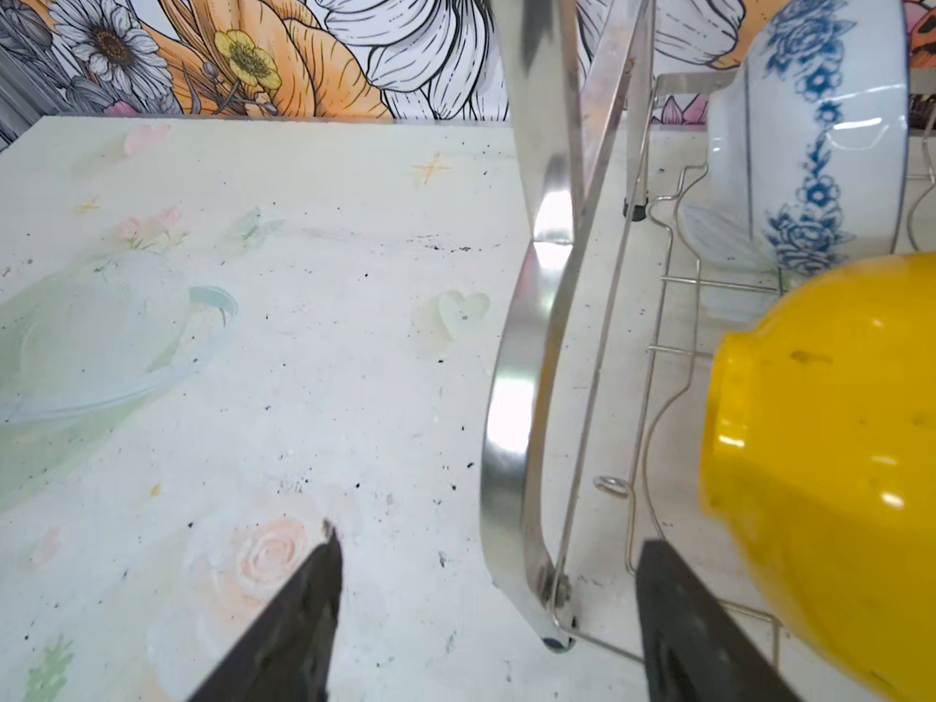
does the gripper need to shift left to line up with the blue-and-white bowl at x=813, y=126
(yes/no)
No
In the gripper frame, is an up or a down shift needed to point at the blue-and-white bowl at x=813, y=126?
Up
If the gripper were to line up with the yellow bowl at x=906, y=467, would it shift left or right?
Right
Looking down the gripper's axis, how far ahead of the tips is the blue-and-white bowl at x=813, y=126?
4.1 in
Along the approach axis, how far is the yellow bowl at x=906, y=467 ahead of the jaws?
0.3 in
